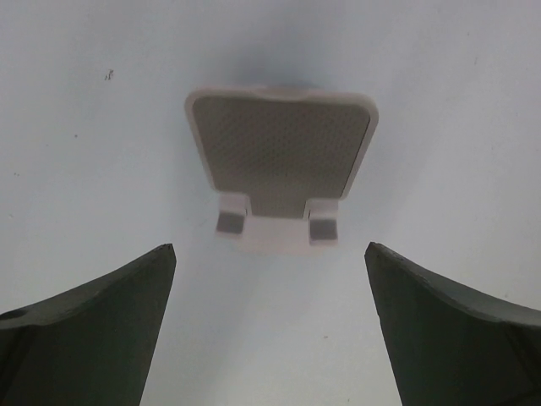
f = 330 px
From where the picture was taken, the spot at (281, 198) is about 15.9 centimetres away.
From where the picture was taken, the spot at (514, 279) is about 23.0 centimetres away.
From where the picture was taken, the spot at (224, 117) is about 11.3 centimetres away.
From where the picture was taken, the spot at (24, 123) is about 23.2 centimetres away.
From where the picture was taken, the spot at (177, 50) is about 21.8 centimetres away.
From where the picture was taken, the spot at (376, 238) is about 23.1 centimetres away.
